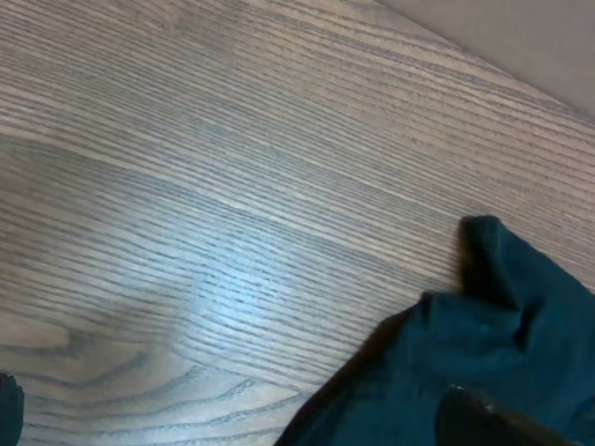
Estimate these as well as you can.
Q: If we only count the gripper's forward direction, how far is the sleeve at pixel x=515, y=311 from the fingertips?
a) 16.3 cm
b) 30.5 cm
c) 8.7 cm
d) 4.7 cm
A: a
Q: Need the left-right offset of the sleeve at pixel x=515, y=311 wrt the fingertips.
a) left by 18.3 cm
b) right by 18.3 cm
A: b
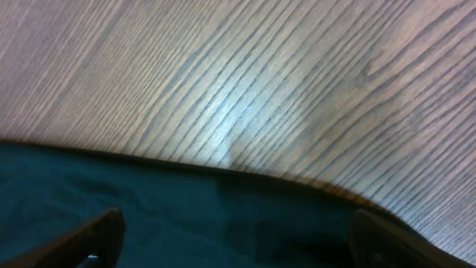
Q: If we only count the gripper's forward direction, how far is the dark fabric at pixel x=186, y=216 from the fingertips?
a) 26.1 cm
b) 10.1 cm
c) 6.2 cm
d) 16.2 cm
A: b
Q: Need the left-right offset of the dark fabric at pixel x=186, y=216 wrt the fingertips.
a) left by 4.7 cm
b) right by 4.7 cm
A: a
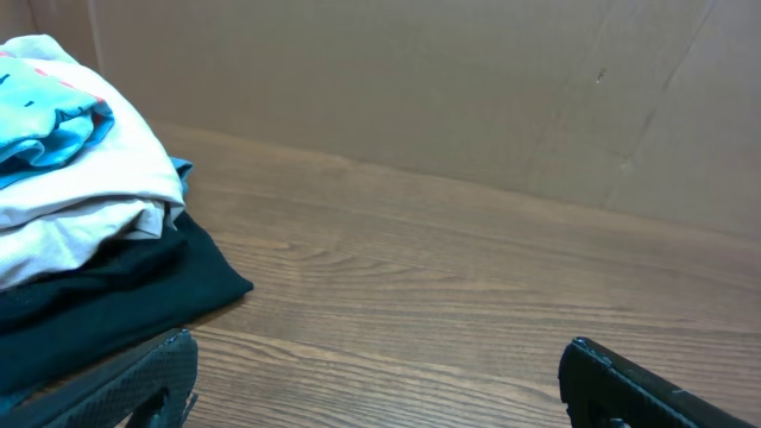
Q: If we only count the gripper's forward direction, how far is the flat black garment at pixel x=118, y=285 from the fingertips?
a) 23.7 cm
b) 14.1 cm
A: b
Q: Need the left-right offset of the flat black garment at pixel x=118, y=285 wrt the fingertips.
a) left by 17.9 cm
b) right by 17.9 cm
A: a
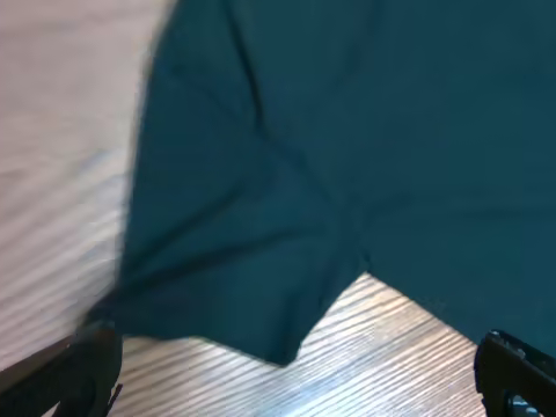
Q: If we only count the gripper's forward direction, how far is the sleeve at pixel x=266, y=242 from the fingertips?
a) 7.0 cm
b) 15.3 cm
c) 10.4 cm
A: b
Q: Need the left-right offset of the sleeve at pixel x=266, y=242 wrt the fingertips.
a) right by 2.3 cm
b) left by 2.3 cm
A: b
